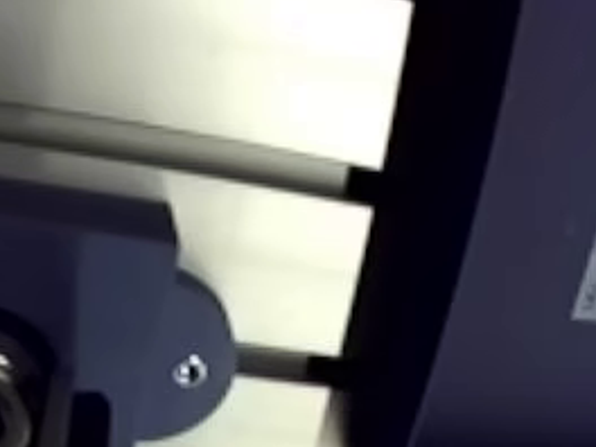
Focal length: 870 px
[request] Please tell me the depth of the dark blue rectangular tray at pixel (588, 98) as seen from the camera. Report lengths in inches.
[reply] 8.0
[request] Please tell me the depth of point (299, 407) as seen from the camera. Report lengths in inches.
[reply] 8.8
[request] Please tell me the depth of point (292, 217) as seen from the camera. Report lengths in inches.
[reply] 8.0
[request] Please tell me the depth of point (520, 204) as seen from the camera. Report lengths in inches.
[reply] 8.2
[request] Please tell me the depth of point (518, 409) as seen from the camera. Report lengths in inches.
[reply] 9.1
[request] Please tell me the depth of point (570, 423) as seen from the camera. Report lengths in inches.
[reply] 9.3
